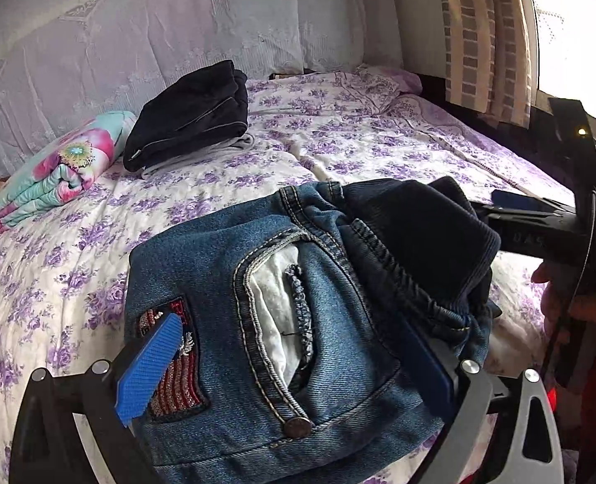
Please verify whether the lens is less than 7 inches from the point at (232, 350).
Yes
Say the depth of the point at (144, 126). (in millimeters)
422 millimeters
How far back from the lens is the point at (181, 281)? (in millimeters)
114 millimeters
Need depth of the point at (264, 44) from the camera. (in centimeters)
62.9 centimeters
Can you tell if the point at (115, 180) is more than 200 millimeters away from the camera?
Yes
